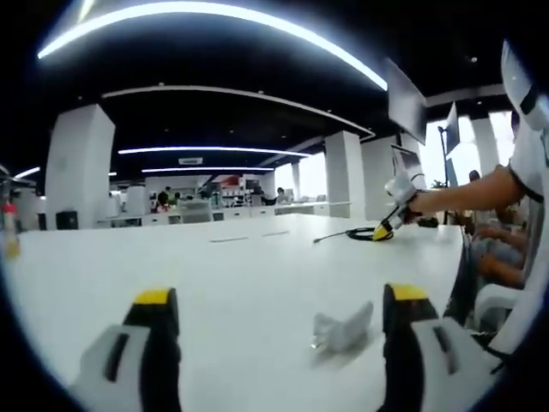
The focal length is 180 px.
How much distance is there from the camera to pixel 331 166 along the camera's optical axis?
472.3 cm

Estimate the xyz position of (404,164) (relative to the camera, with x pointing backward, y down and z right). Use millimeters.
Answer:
(-778, -221, 681)

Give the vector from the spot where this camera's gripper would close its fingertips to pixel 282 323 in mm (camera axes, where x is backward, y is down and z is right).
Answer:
(-37, 73, 8)

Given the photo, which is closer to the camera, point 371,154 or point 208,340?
point 208,340

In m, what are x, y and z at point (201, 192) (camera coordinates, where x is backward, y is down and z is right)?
(-5.664, -0.429, -2.553)

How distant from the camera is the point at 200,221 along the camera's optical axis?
82.72 inches

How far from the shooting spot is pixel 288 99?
116.96 inches

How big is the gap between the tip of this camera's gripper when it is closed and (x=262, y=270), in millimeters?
208

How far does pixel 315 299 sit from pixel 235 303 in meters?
0.102

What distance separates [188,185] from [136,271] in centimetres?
598.0

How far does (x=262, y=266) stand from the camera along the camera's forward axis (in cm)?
34.0

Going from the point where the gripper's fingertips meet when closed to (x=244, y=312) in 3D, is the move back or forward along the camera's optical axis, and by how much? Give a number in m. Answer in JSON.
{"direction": "forward", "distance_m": 0.059}

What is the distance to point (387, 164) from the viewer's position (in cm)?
426.0

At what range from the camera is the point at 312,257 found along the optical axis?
1.236 feet

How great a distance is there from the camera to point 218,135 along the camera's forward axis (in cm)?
418.7

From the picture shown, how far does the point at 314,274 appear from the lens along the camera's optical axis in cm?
28.6

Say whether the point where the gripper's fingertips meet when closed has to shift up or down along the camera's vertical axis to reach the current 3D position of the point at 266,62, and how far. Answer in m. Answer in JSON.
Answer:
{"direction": "up", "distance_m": 2.051}

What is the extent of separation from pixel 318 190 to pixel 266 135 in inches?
95.64

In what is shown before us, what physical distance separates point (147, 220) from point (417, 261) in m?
2.629

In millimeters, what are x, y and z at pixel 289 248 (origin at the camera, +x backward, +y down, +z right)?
(-468, 113, 31)

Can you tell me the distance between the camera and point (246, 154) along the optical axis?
5.632 metres

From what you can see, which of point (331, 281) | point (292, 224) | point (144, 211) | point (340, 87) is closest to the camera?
point (331, 281)

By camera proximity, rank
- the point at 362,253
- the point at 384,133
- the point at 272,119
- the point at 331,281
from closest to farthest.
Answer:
the point at 331,281, the point at 362,253, the point at 272,119, the point at 384,133

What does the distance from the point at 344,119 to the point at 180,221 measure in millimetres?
3939

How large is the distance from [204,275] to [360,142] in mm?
5786

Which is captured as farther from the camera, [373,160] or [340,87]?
[373,160]
